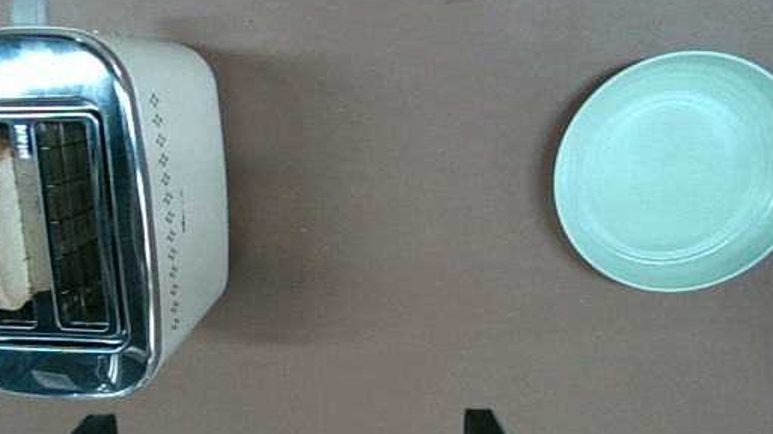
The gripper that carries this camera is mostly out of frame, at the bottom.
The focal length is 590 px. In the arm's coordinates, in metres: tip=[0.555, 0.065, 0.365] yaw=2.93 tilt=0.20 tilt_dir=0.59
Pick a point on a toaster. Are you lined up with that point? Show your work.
Toaster: at (73, 205)
Going straight down, the gripper lands at: (377, 177)
Offset right in the image ~ -0.191 m
Offset up in the image ~ 0.013 m, ignoring height (the point only appears below the landing spot because of the viewpoint)
Image right, in the arm's axes = (cos(yaw), sin(yaw)) = (cos(2.93), sin(2.93)) = (-0.978, 0.210)
Image up, in the arm's axes = (-sin(yaw), cos(yaw)) = (-0.210, -0.978)
Move = offset right * image right + offset up * image up = -0.191 * (-0.978, 0.210) + 0.013 * (-0.210, -0.978) = (0.184, -0.053) m
Target = tip + move = (0.555, 0.065) + (0.184, -0.053) = (0.739, 0.012) m
Distance to move = sqrt(0.184**2 + (-0.053)**2) = 0.191 m
Lined up (within 0.02 m)? 0.191 >= 0.02, so no
